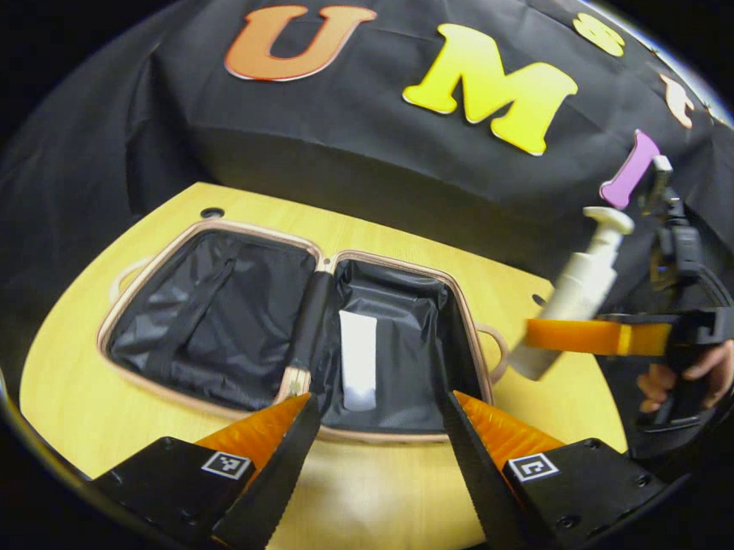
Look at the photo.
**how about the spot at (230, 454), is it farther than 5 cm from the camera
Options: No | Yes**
Yes

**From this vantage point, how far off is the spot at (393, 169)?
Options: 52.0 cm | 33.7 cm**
52.0 cm

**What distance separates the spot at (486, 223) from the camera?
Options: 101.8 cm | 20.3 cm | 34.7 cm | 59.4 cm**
59.4 cm

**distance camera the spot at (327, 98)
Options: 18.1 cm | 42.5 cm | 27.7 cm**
42.5 cm

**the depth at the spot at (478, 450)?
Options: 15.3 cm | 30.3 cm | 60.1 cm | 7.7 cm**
7.7 cm

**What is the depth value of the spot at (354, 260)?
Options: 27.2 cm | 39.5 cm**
39.5 cm

